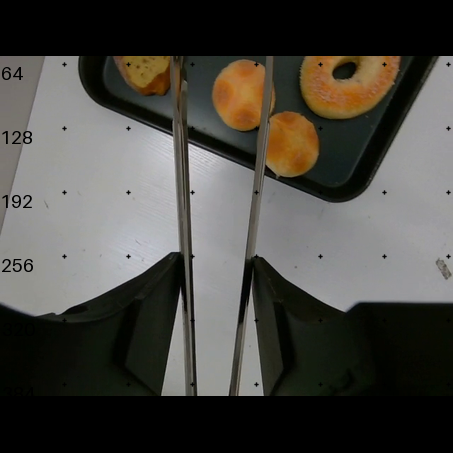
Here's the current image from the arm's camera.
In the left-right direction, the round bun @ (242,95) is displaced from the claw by 0.020 m to the right.
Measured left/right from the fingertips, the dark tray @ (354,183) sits 0.152 m to the right.
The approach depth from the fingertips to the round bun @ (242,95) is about 0.195 m.
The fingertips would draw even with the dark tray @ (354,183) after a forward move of 0.161 m.
